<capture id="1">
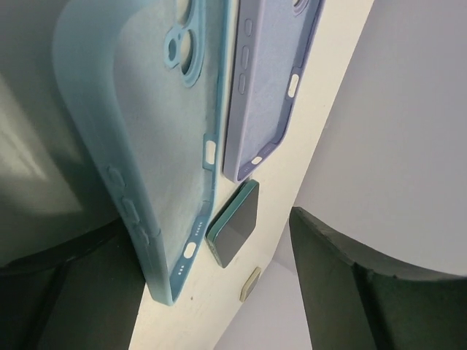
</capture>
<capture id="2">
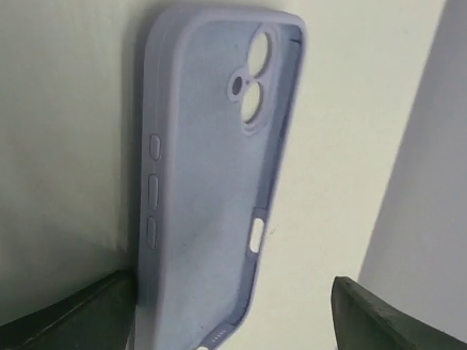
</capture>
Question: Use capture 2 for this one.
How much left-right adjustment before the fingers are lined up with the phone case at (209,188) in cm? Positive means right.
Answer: -0.9

